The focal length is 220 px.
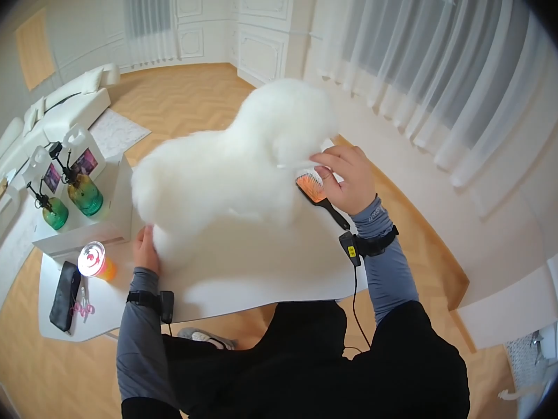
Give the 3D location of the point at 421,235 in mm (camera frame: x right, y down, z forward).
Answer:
(1174, 207, 1474)

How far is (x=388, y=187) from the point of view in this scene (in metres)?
1.67

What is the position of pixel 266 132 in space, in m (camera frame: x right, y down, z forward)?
(-0.019, -0.120, 0.323)

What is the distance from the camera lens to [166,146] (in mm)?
327

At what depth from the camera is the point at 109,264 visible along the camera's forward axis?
40.5 cm

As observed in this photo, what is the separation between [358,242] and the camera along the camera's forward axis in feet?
1.26

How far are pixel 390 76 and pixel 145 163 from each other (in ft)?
5.53

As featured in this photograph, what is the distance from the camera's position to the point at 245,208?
1.441 ft

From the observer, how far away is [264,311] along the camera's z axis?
114.9 cm

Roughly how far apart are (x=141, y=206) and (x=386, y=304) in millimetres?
494

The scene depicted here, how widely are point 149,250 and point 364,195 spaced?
450 mm

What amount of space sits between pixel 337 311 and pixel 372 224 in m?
0.38

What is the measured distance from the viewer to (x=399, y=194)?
1.63 m

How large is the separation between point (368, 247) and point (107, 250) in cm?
66.7

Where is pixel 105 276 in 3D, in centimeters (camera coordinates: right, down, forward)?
(-44.1, 17.1, 39.7)

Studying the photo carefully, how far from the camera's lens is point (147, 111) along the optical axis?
2.24m

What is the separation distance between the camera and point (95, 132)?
2116mm

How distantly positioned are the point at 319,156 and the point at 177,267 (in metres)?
0.38
